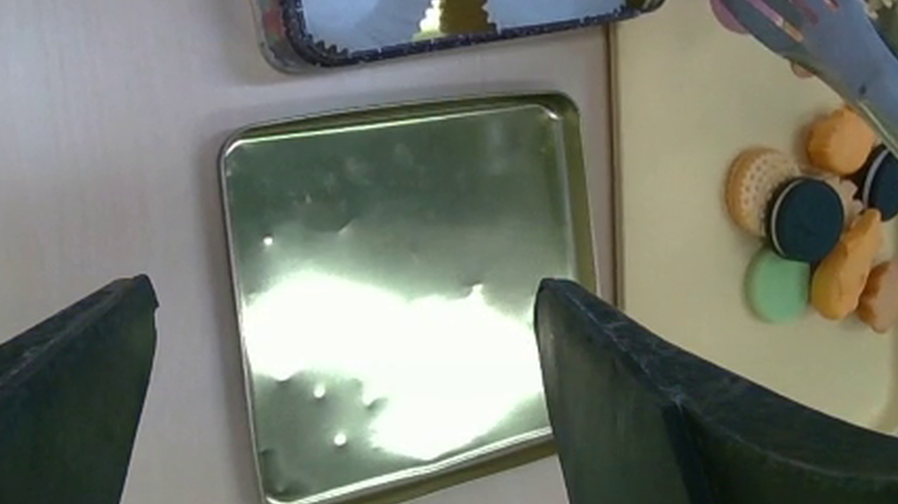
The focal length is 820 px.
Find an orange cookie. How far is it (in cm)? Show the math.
Position in the image: (842, 275)
Edges: (825, 316), (867, 211)
Size in the image = √((867 − 825)² + (316 − 211)²) = 113 px
Actual size ≈ 6.3 cm
Depth = focal length × actual size / size in the image = 820 × 6.3 / 113 = 45.7 cm
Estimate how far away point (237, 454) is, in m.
0.35
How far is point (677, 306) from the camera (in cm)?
43.2
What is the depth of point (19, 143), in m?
0.30
